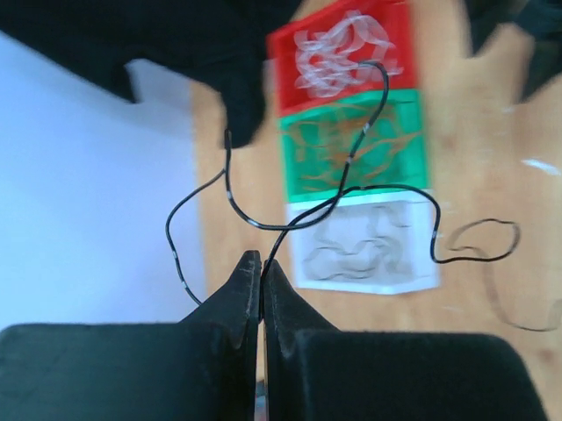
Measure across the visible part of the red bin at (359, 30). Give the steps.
Actual span ≈ 18.3 cm
Opposite edges: (275, 66), (411, 36)
Span in pixels = √((411 − 275)² + (66 − 36)²) = 139 px
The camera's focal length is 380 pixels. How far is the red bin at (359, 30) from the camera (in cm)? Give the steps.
Depth = focal length × actual span / span in pixels = 380 × 18.3 / 139 = 50.0 cm
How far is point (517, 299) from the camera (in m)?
0.429
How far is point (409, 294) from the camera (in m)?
0.514
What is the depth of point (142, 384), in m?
0.031
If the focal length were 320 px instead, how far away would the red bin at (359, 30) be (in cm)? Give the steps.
Depth = focal length × actual span / span in pixels = 320 × 18.3 / 139 = 42.1 cm
